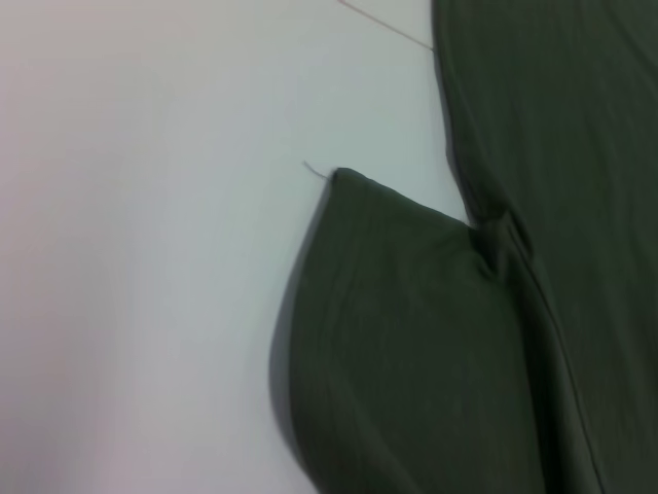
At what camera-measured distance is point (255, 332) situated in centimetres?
20.3

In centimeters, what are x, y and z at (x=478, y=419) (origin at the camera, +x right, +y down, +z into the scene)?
(5.7, 6.2, 23.1)

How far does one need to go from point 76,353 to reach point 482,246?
178 mm

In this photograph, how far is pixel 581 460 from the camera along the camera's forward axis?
0.798ft

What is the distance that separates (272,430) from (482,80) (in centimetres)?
24.1

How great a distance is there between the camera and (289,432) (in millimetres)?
193

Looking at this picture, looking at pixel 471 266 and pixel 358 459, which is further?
pixel 471 266

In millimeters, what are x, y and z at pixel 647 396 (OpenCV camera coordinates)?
(144, 65, 280)

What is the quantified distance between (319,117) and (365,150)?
0.025 metres

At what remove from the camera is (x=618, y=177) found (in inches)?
14.58

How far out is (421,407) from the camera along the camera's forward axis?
0.221 m

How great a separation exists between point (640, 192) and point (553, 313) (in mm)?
147

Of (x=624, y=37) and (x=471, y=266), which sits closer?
(x=471, y=266)

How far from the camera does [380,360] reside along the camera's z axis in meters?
0.223

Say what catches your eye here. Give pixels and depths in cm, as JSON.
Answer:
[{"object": "tabletop", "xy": [145, 248], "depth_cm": 19.9}]

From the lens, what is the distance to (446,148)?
30.4 centimetres

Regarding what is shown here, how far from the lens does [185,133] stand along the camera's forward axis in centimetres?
23.0

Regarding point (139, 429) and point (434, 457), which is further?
point (434, 457)
